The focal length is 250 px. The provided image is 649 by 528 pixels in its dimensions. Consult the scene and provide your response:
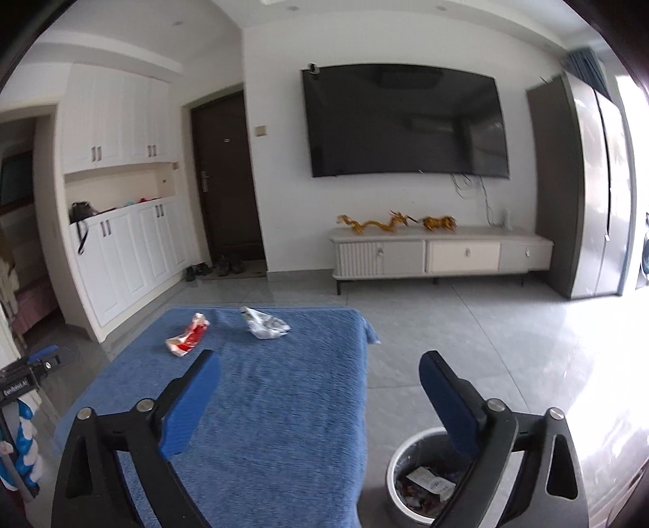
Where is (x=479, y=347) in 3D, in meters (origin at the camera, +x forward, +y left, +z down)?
(1.046, -0.802, 0.325)

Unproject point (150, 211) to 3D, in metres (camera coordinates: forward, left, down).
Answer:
(1.940, 1.649, -0.690)

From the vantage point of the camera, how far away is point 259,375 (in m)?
0.431

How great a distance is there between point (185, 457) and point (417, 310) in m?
1.432

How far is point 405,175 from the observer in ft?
5.298

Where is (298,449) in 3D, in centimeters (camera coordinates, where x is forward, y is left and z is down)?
(28.4, 3.0, 22.6)

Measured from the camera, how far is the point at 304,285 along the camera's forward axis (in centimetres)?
198.3

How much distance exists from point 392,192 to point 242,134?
67.29 inches

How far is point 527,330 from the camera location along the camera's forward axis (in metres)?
1.057

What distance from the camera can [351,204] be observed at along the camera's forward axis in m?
1.753

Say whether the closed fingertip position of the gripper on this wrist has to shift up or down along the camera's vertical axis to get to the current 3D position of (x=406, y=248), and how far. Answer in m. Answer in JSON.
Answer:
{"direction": "up", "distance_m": 0.262}

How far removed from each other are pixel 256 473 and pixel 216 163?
9.369 ft

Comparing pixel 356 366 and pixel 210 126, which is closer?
pixel 356 366

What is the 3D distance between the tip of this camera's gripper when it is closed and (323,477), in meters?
0.234

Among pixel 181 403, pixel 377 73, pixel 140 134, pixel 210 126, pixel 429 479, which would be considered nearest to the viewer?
pixel 181 403

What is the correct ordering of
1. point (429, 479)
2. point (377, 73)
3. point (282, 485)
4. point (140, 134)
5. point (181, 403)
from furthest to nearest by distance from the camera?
point (140, 134)
point (377, 73)
point (429, 479)
point (282, 485)
point (181, 403)

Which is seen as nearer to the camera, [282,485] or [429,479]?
[282,485]

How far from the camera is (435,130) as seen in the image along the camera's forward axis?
1410 millimetres

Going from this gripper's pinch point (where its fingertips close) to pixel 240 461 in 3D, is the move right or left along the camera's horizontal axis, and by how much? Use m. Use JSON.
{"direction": "left", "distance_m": 0.111}

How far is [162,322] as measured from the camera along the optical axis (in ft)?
2.106

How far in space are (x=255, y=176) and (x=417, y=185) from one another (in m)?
1.246

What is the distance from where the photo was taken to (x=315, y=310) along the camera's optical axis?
63.3cm

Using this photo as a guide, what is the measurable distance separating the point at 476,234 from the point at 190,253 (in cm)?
280.2

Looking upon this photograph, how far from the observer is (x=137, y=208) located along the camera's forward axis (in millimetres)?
1762

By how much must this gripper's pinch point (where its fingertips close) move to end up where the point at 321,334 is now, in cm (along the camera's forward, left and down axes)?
(41.0, -0.1, 7.6)

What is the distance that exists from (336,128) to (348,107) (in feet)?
0.628

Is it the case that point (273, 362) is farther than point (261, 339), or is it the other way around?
point (261, 339)
